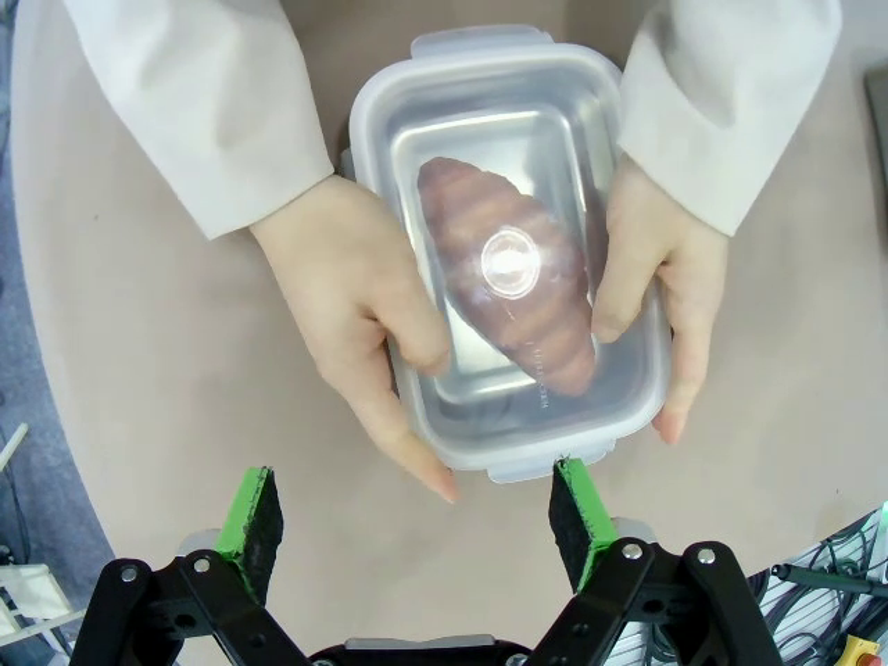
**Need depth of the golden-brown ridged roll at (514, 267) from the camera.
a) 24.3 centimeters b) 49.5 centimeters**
a

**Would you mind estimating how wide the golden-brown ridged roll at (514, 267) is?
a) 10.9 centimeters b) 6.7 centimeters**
b

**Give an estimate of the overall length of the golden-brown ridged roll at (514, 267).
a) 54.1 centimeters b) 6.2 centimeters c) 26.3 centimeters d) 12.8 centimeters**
d

